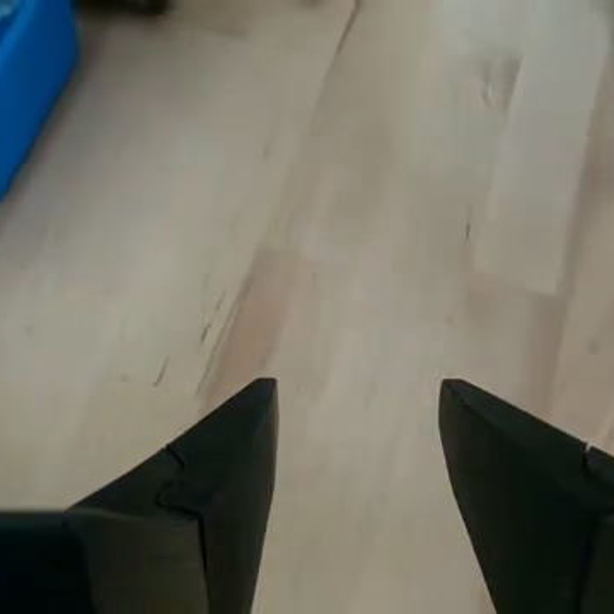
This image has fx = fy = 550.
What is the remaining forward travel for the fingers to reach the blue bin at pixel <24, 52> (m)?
approx. 0.139 meters
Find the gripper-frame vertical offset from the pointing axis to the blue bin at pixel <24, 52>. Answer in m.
0.078 meters up
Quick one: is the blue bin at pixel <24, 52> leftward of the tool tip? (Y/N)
Y
